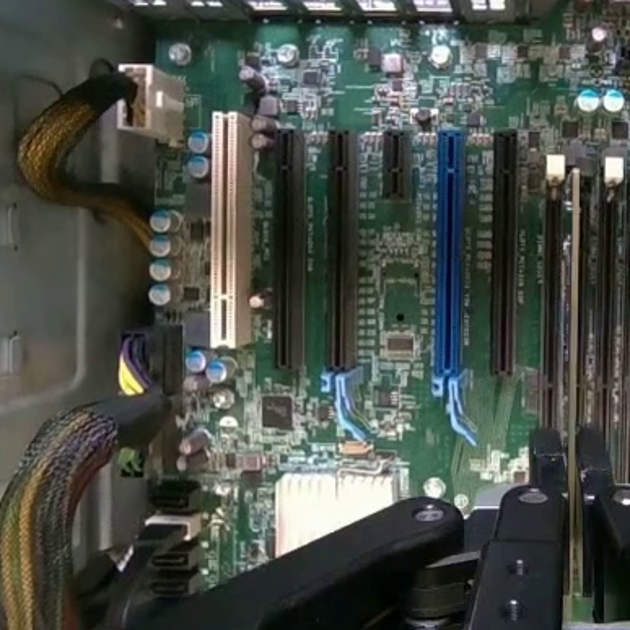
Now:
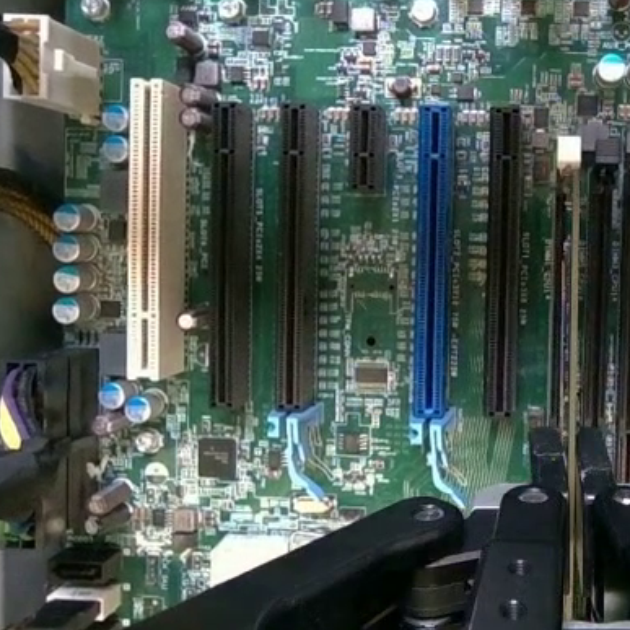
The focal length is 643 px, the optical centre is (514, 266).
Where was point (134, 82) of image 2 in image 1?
[215, 114]
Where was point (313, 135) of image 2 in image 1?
[354, 155]
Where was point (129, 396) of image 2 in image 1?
[209, 361]
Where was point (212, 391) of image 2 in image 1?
[275, 357]
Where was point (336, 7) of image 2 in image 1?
[370, 53]
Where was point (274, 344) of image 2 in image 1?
[322, 320]
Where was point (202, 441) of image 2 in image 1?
[265, 399]
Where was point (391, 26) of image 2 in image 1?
[414, 68]
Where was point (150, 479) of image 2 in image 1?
[223, 429]
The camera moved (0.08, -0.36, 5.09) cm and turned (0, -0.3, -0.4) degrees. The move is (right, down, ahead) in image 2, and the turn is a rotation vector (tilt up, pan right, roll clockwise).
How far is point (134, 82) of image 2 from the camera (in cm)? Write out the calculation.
Match in image 1: (215, 114)
Lens distortion: small
Corrected for the turn = (215, 114) rotated by (0, 0.3, 0.4) degrees = (220, 112)
Parallax in x = 220 − 134 = 86 px
Pixels from centre = 220 − 514 = -294 px
Depth = (focal length × move right − pixels from centre × move ahead) / parallax = (643 × 0.08 − (-294) × 5.09) / 86 = (51.44 − (-1496.46)) / 86 = 1547.9 / 86 = 18.0 cm
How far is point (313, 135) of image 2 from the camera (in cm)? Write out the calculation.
Match in image 1: (354, 155)
Lens distortion: small
Corrected for the turn = (354, 155) rotated by (0, 0.3, 0.4) degrees = (358, 154)
Parallax in x = 358 − 313 = 45 px
Pixels from centre = 358 − 514 = -156 px
Depth = (focal length × move right − pixels from centre × move ahead) / parallax = (643 × 0.08 − (-156) × 5.09) / 45 = (51.44 − (-794.04)) / 45 = 845.48 / 45 = 18.8 cm
